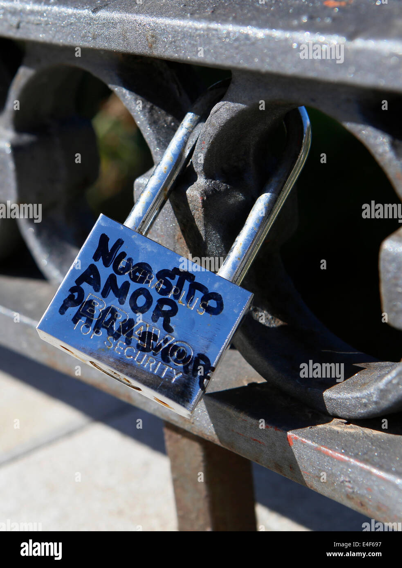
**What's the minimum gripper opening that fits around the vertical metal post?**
Approximately 0.031 metres.

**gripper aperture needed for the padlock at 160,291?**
Approximately 0.048 metres.

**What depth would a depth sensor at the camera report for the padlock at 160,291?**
Approximately 0.251 metres.

